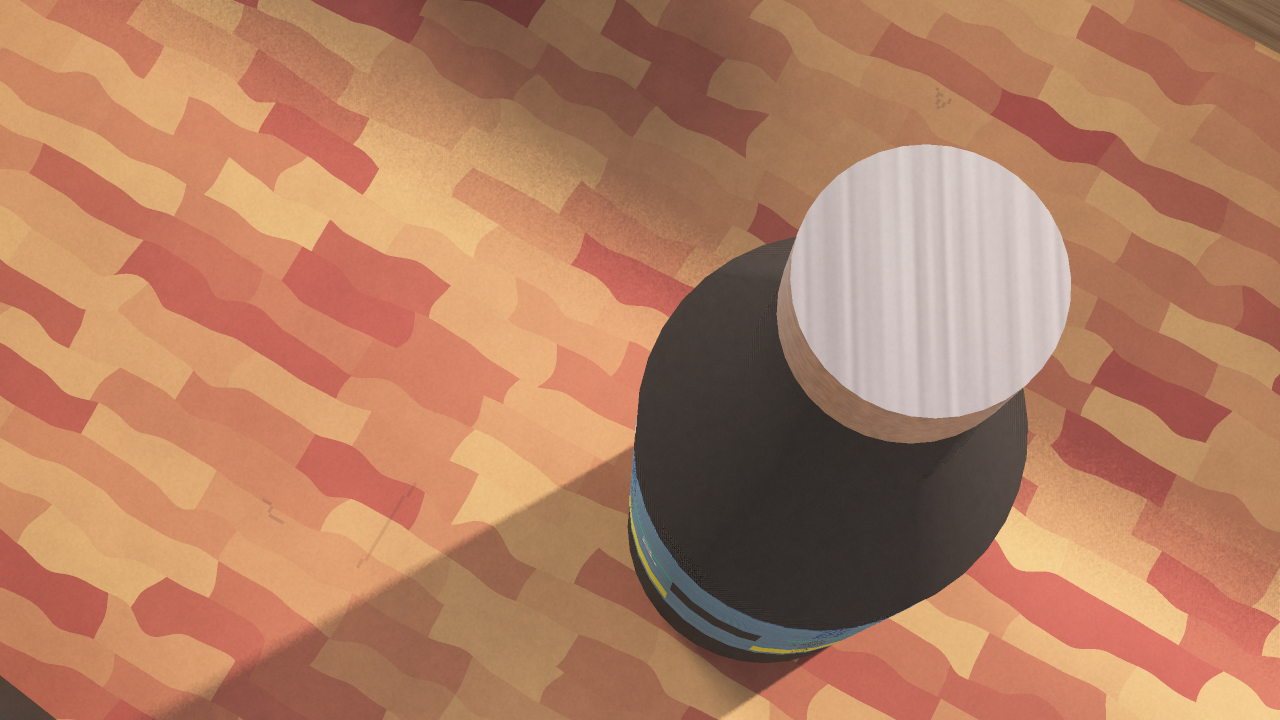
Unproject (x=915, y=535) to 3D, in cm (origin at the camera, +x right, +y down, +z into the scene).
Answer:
(3.8, 2.4, 27.3)

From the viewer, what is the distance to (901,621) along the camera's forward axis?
0.432m

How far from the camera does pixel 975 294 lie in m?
0.209

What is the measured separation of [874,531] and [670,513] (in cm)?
3.7

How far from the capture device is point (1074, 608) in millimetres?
433

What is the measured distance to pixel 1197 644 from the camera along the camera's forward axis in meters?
0.432

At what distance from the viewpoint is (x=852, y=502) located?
0.856 feet

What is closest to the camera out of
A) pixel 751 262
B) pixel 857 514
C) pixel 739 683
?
pixel 857 514

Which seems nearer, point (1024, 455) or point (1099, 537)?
point (1024, 455)

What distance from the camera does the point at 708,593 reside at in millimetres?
318

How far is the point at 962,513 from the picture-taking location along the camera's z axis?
0.277m

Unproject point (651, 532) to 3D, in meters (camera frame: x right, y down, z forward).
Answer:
(0.002, 0.029, 0.329)

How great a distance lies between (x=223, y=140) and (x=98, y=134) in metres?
0.029

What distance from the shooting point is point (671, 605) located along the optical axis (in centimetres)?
38.8

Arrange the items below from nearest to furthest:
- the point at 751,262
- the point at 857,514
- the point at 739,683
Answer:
the point at 857,514 → the point at 751,262 → the point at 739,683

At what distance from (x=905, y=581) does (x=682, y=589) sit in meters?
0.067

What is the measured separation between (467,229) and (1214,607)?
0.614 feet

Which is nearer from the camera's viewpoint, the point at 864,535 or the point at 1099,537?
the point at 864,535

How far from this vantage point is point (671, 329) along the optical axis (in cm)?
29.8

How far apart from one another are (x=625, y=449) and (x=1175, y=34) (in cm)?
16.2

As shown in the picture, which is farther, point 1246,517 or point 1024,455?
point 1246,517

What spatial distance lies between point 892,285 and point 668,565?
5.29 inches

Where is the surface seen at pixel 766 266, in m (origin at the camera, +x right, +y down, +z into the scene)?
(0.018, -0.014, 0.284)
